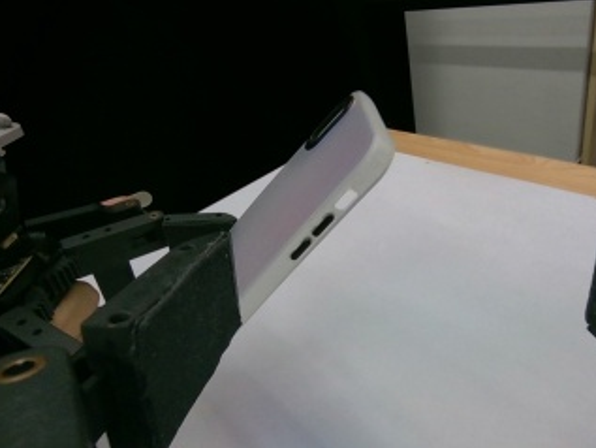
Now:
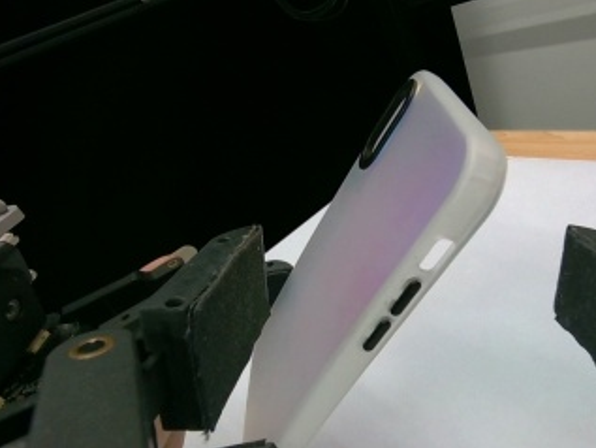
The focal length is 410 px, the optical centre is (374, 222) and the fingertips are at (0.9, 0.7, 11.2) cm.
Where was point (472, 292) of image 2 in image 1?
[379, 268]
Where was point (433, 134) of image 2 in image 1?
[355, 132]
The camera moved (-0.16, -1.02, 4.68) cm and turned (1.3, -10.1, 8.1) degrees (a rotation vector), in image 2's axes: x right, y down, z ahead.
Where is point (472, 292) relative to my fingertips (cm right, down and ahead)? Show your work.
Same point in image 1: (379, 268)
Lens distortion: small
Corrected for the turn = (379, 268) rotated by (-1.3, 10.1, -8.1) degrees = (459, 272)
Disparity in y = 272 − 292 = -20 px
Pixels from centre = 272 − 222 = 50 px
Depth = (focal length × move down − pixels from centre × move ahead) / disparity = (410 × (-1.02) − 50 × 4.68) / (-20) = (-418.2 − 234) / (-20) = -652.2 / (-20) = 32.6 cm
Right of the camera = (x − centre x) × depth / focal length = (472 − 374) × 32.6 / 410 = 7.8 cm
Down from the camera = (y − centre y) × depth / focal length = (292 − 222) × 32.6 / 410 = 5.6 cm
From the fingertips = (right, down, depth) − fingertips = (7.8, 5.6, 32.6) − (0.9, 0.7, 11.2) = (6.9, 4.9, 21.4) cm
If I closed now, would that point be between the fingertips? no
